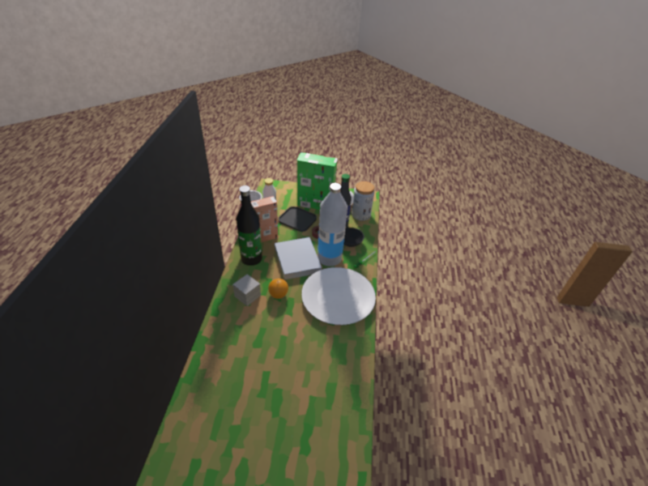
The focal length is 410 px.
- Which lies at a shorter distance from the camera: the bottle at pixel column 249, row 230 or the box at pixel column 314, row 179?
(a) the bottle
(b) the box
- a
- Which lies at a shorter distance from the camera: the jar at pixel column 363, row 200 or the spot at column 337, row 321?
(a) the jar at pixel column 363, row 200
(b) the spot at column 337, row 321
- b
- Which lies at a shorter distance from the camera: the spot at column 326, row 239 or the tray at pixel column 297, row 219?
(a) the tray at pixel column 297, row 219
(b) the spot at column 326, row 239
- b
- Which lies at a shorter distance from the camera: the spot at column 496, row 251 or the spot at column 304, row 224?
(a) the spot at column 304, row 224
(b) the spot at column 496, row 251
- a
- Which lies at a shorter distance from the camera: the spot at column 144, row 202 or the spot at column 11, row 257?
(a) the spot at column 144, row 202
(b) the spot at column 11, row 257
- a
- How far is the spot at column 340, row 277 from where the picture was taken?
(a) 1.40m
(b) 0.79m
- a
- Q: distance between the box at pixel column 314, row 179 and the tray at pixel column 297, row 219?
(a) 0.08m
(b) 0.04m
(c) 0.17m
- c
